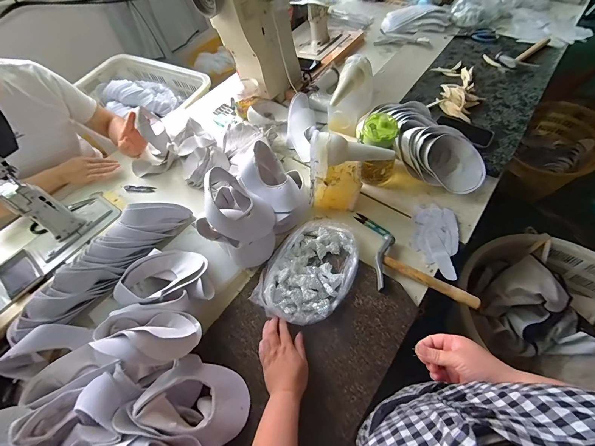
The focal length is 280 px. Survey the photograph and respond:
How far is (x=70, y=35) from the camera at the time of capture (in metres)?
1.51

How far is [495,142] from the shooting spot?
82.7cm

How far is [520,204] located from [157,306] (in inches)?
69.67

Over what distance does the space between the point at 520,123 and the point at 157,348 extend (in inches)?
43.35

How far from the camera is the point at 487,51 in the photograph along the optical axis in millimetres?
1051

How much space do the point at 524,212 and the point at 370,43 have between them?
3.946 feet

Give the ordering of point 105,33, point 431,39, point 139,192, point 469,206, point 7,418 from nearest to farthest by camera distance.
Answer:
1. point 7,418
2. point 469,206
3. point 139,192
4. point 431,39
5. point 105,33

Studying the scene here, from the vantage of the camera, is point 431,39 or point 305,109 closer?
point 305,109

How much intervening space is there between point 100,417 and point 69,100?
92.6 cm

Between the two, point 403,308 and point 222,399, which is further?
point 403,308

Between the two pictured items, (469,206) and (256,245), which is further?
(469,206)

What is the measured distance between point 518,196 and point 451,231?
1.13 m

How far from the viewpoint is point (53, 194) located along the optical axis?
826 millimetres

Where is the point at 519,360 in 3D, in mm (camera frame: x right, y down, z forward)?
(590, 365, 748)

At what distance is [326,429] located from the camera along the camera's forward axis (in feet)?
1.61

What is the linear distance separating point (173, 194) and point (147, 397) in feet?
1.84

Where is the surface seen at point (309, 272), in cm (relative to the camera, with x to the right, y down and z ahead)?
(2.7, 11.1, 62.9)

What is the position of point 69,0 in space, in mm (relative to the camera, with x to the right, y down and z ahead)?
(-1160, -1130, 1431)

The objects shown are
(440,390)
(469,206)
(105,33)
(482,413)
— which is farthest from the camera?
(105,33)

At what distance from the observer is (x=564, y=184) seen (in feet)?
4.28

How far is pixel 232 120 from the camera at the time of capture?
101.2 cm

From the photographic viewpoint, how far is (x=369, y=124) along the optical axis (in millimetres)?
725

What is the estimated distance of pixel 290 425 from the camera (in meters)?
0.43
